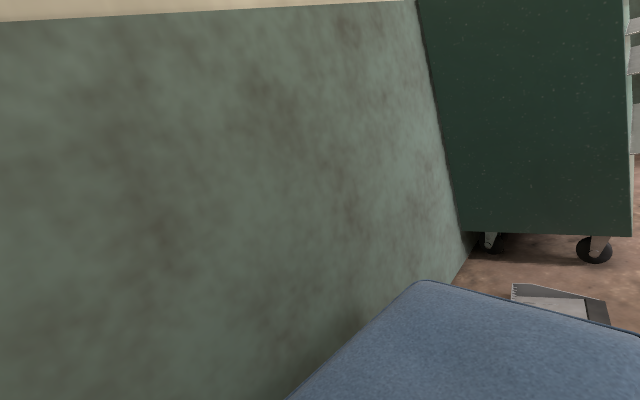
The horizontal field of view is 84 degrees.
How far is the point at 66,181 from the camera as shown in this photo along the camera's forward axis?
16.39 inches

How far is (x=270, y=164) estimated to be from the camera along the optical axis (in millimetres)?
645

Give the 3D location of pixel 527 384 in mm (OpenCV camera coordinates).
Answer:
(243, 216, 419)

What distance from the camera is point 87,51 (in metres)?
0.435

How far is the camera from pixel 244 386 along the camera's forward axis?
0.594m

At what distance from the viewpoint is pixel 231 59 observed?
588mm

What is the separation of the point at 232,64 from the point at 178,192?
23.2 cm

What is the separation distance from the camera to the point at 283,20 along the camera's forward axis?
2.215 ft

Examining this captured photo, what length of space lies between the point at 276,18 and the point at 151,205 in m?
0.412

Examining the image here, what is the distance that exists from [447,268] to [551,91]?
60.8cm

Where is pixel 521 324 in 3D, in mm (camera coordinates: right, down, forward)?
(283, 175, 503)

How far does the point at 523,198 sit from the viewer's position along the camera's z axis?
43.60 inches

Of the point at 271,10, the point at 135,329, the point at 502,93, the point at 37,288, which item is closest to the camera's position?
the point at 37,288

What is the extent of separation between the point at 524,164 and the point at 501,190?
109 mm

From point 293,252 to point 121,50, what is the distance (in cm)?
42.0

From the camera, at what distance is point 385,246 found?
92.4 centimetres

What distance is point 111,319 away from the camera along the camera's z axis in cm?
44.8

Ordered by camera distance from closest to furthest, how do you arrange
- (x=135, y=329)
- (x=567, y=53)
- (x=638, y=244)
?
(x=135, y=329)
(x=567, y=53)
(x=638, y=244)

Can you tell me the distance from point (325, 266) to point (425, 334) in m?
0.263

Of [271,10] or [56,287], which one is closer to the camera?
[56,287]

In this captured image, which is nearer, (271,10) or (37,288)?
(37,288)

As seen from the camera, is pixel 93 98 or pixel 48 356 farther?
pixel 93 98

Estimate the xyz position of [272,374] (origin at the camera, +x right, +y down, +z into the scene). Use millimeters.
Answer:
(-85, 311, 638)
